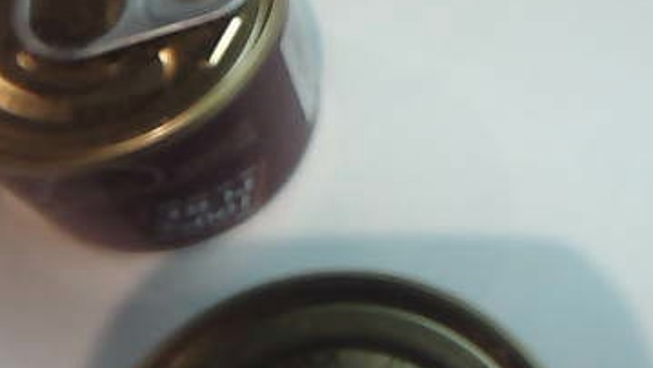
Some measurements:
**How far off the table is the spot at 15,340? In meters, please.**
0.000 m.

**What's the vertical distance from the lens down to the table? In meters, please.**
0.129 m.

